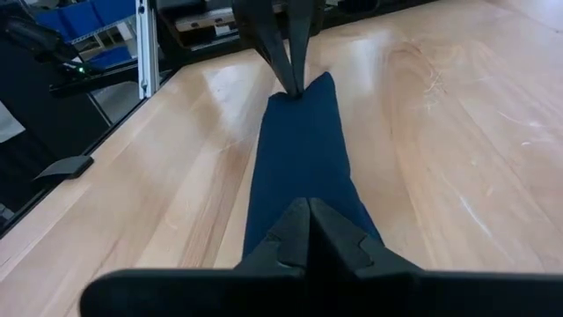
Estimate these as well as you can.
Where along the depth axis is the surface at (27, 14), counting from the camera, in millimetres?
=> Maybe 442 mm.
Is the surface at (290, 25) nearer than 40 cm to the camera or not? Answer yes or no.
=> yes
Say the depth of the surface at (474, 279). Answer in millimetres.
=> Close to 35 mm.
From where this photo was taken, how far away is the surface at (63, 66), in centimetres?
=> Maybe 49 cm.
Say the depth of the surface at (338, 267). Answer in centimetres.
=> Its depth is about 7 cm.
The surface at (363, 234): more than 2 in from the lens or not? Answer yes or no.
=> yes
